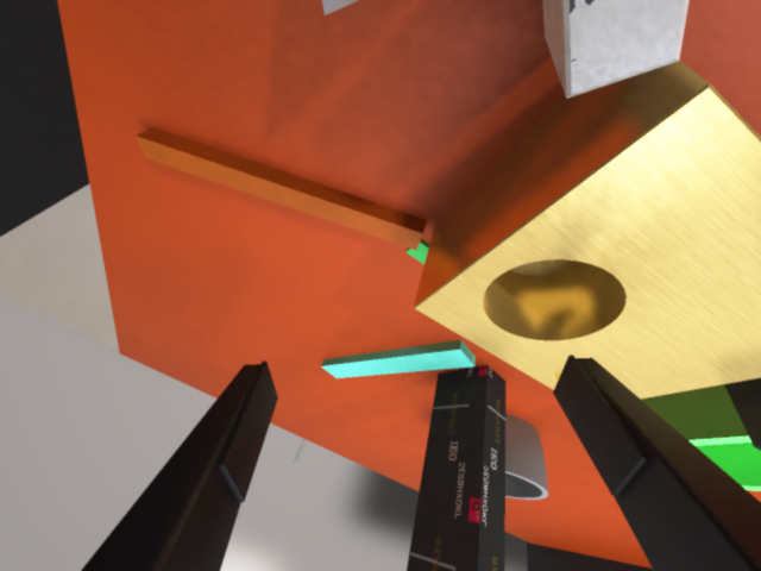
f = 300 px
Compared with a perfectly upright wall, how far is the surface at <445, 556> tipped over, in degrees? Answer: Approx. 0°
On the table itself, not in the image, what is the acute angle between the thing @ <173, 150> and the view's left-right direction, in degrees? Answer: Approx. 11°
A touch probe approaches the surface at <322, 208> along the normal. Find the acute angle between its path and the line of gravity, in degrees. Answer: Approx. 0°
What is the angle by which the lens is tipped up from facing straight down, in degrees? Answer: Approx. 51°
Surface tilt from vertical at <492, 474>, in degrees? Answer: Approx. 0°
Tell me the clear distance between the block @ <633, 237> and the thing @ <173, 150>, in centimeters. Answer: Approx. 0.5cm
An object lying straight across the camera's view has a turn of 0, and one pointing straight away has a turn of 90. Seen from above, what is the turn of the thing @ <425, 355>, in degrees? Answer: Approx. 37°
